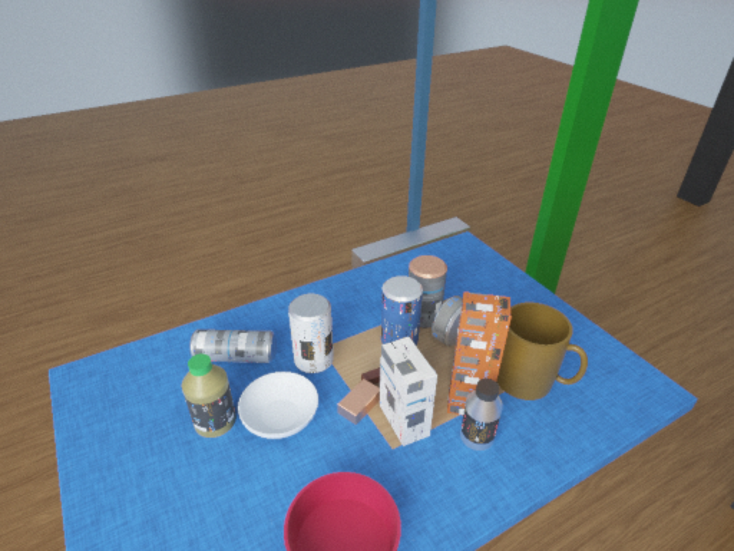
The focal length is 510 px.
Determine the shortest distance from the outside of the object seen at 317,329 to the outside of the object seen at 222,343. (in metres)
Approximately 0.034 metres
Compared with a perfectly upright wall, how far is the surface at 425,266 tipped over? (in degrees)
Approximately 89 degrees
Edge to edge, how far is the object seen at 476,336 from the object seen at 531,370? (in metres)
Approximately 0.029 metres
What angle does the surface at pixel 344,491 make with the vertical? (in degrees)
Approximately 13 degrees
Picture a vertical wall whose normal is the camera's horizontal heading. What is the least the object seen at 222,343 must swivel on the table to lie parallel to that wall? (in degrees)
Approximately 2 degrees
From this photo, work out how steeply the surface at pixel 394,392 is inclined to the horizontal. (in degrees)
Approximately 90 degrees
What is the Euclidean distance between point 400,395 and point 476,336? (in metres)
Approximately 0.129 metres
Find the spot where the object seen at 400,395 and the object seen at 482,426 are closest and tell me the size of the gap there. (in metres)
Approximately 0.045 metres
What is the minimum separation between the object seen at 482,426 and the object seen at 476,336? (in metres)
Approximately 0.008 metres
